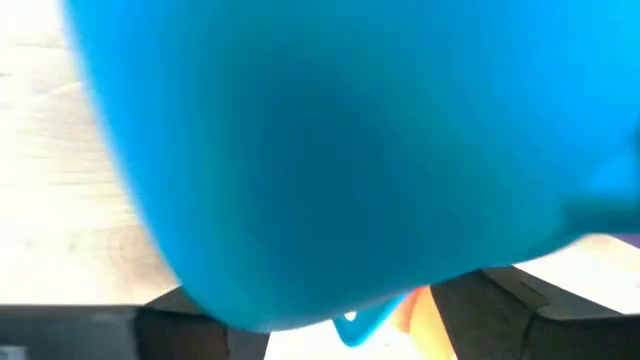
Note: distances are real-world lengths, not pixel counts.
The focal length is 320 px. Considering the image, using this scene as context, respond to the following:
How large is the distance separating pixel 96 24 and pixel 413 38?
0.251 feet

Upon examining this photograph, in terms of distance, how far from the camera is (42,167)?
81 mm

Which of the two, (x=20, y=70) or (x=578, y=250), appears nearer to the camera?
(x=20, y=70)

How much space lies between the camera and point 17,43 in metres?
0.07

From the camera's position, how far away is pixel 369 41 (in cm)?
8.2

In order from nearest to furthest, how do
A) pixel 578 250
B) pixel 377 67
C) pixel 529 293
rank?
pixel 529 293 → pixel 377 67 → pixel 578 250

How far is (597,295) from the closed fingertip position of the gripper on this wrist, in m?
0.30

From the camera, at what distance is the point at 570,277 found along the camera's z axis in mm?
243

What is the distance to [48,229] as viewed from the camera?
87 mm

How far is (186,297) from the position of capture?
6.1 cm

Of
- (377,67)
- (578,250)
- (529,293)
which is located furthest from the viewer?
(578,250)

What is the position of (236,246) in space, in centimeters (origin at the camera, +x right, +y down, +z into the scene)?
(-2.3, 1.7, 8.6)

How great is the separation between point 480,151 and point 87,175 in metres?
0.11

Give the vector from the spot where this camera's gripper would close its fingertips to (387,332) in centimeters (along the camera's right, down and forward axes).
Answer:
(2.4, 6.1, 6.3)

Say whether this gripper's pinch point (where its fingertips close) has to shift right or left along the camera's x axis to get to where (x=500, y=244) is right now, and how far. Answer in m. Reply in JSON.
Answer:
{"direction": "right", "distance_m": 0.047}

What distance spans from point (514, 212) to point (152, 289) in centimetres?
12.1

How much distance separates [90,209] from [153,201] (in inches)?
0.69

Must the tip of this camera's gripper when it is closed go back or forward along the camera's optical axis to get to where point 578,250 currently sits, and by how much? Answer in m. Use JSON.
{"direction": "forward", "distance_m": 0.124}

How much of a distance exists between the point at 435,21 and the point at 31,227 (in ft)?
0.40

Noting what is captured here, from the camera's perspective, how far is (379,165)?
0.09 meters

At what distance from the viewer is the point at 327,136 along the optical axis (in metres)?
0.08

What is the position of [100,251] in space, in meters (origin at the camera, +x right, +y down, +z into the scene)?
(-0.066, 0.020, 0.095)

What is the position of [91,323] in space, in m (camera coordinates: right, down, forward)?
(-0.026, 0.016, 0.036)

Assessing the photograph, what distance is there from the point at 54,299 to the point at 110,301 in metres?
0.01

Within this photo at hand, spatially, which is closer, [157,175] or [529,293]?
[529,293]

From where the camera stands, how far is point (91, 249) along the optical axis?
9.3 centimetres
